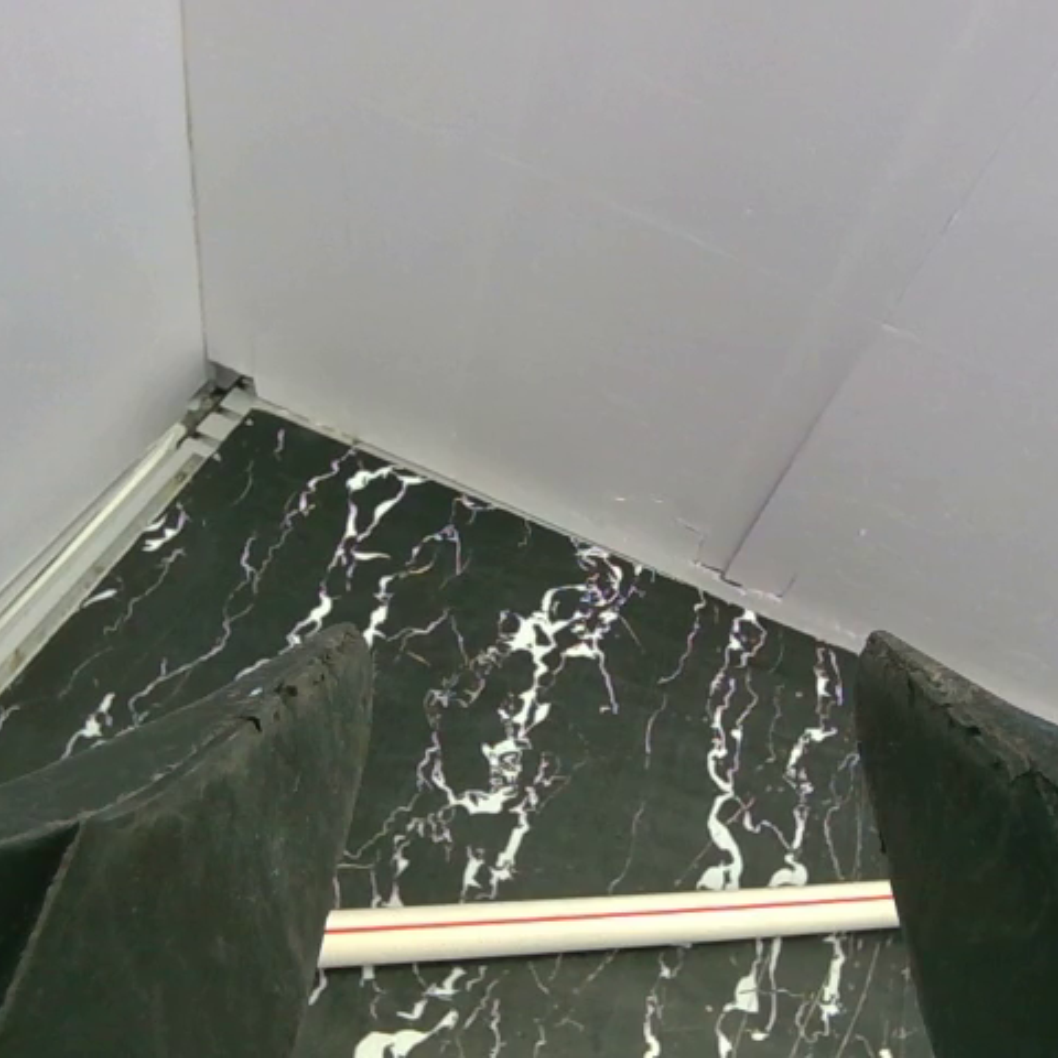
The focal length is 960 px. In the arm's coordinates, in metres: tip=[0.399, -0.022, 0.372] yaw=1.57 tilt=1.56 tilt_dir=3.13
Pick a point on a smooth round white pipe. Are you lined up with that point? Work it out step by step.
Smooth round white pipe: at (591, 924)
Spot straight below the gripper: below the picture
Error right in the picture ~ 0.084 m
Error up in the picture ~ 0.067 m
Picture right, in the arm's axes = (cos(yaw), sin(yaw)) = (cos(1.57), sin(1.57)) = (0.001, 1.000)
Picture up, in the arm's axes = (-sin(yaw), cos(yaw)) = (-1.000, 0.001)
Move = error right * picture right + error up * picture up = 0.084 * (0.001, 1.000) + 0.067 * (-1.000, 0.001) = (-0.067, 0.084) m
Goal = tip + move = (0.399, -0.022) + (-0.067, 0.084) = (0.332, 0.062) m
Distance to move = sqrt((-0.067)**2 + 0.084**2) = 0.107 m
Lined up (within 0.02 m)? 0.107 >= 0.02, so no
